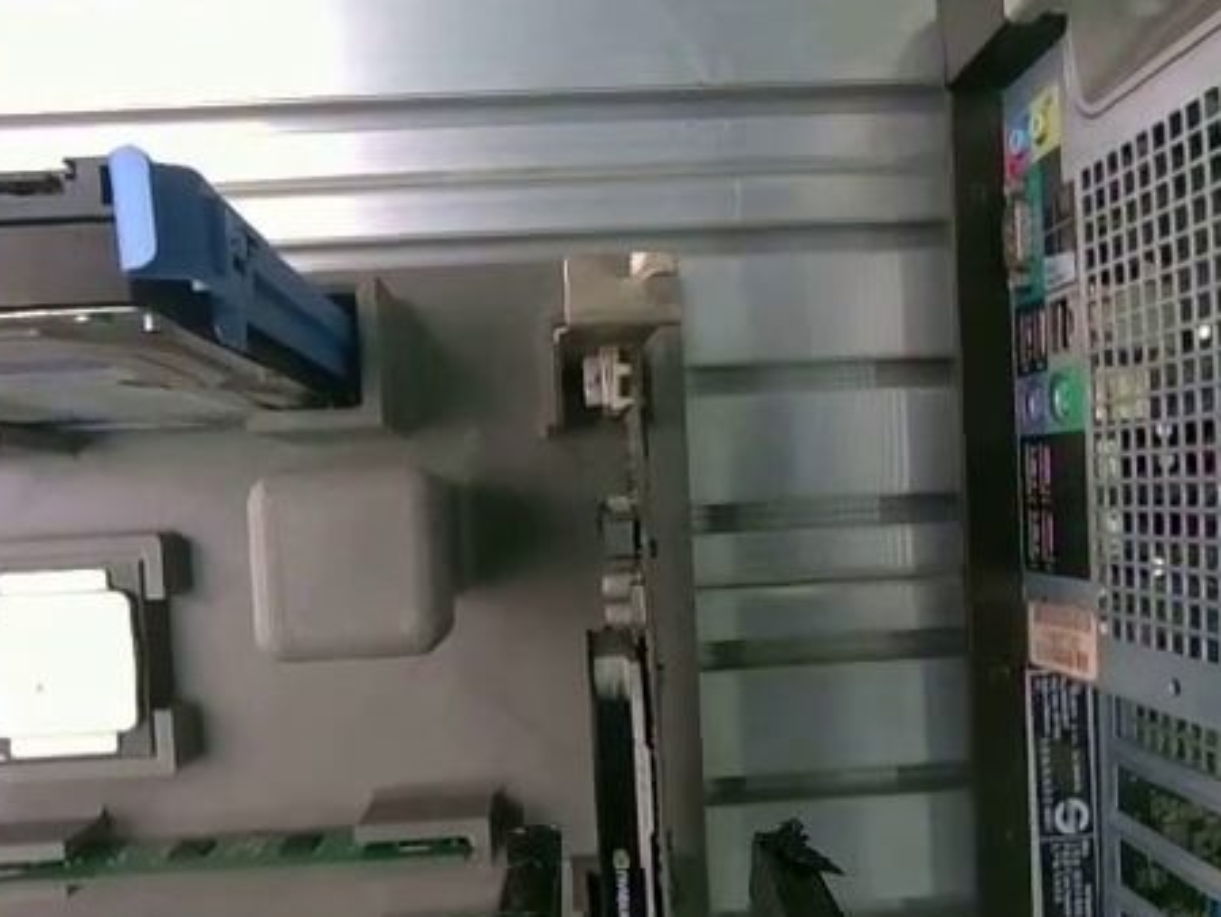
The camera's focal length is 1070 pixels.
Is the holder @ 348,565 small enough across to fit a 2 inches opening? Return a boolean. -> true
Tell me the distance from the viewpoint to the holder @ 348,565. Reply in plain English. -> Approximately 6 inches.
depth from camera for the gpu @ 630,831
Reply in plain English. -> Estimated at 9 inches.
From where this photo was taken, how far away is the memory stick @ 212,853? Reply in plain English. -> It's roughly 11 inches from the lens.
